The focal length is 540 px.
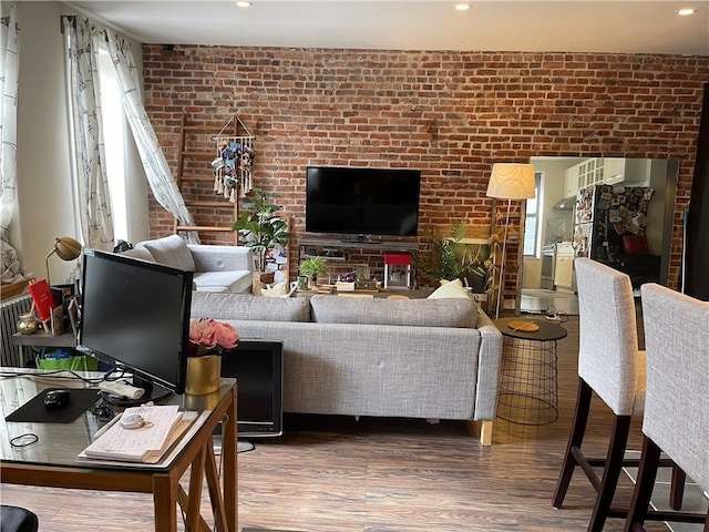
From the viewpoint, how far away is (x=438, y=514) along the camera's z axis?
225cm

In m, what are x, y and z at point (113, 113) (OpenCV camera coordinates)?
(-2.36, -1.49, 5.33)

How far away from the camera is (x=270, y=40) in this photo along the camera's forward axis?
17.6 ft

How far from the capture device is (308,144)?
5.85 meters

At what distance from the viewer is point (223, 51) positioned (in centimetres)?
570

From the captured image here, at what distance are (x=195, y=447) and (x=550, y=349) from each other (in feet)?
11.7

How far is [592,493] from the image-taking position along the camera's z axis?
2436 mm

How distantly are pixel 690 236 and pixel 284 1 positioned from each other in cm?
459

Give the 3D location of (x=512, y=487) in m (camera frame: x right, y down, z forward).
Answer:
(0.71, 1.00, 2.46)

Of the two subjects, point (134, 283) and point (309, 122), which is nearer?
point (134, 283)

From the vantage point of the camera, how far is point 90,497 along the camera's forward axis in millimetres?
2305

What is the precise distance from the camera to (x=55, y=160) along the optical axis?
415 centimetres

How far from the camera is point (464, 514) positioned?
2.25 meters

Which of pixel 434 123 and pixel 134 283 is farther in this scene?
pixel 434 123

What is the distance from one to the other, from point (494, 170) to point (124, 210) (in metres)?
3.68

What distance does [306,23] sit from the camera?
468cm

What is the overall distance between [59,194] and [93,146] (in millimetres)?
484

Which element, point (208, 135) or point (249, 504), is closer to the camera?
point (249, 504)

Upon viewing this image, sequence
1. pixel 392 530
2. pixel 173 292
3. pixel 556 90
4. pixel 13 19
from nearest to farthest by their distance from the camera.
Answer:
pixel 173 292 → pixel 392 530 → pixel 13 19 → pixel 556 90

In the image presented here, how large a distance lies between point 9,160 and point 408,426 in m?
2.95

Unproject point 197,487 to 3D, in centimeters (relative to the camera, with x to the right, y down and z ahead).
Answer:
(-43, 60, 148)

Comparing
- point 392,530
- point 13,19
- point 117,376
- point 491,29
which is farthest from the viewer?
point 491,29

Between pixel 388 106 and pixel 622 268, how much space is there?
2.95 m
